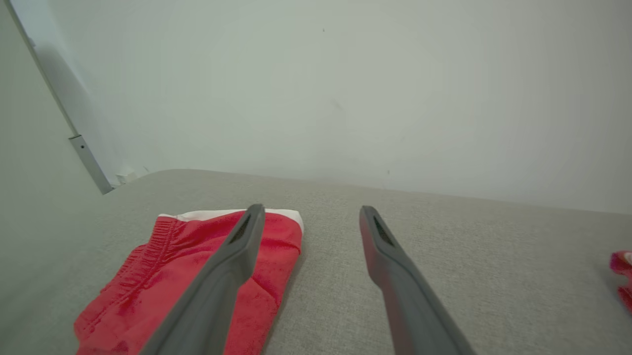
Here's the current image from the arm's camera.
Q: What's the as-the-crow-flies distance from point (417, 147) to point (278, 299) (cm)? No need to be exact. Just the number.
A: 48
Q: How far from the camera would you say point (132, 290) is (cm)? No need to be exact. Just the number.
A: 19
Q: I need to know which of point (505, 28) and point (129, 251) is farther from the camera.
A: point (505, 28)
Q: What distance is there between point (505, 28) and point (423, 72) (cm)? No need to be exact. Just the number.
A: 15
Q: Not the pixel distance, the real one: how far is point (132, 290) from point (129, 251) (cm)? No need to be exact. Just the number.
A: 17
Q: Tell me how far into the scene point (278, 299) sits, measured from the camera. (Unit: cm) No need to be exact. Just the number.
A: 19
